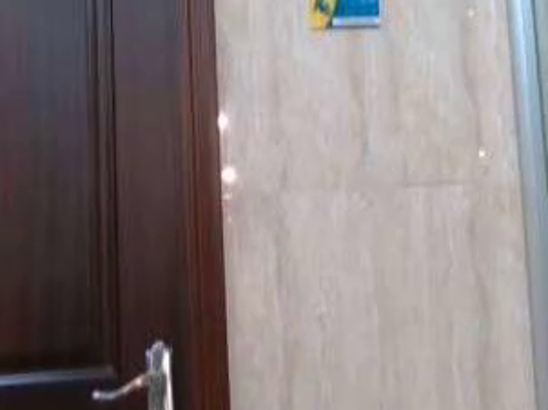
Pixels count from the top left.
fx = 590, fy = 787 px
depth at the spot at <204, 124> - 96 centimetres
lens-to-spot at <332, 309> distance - 95 centimetres
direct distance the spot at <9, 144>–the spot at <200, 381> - 47 centimetres
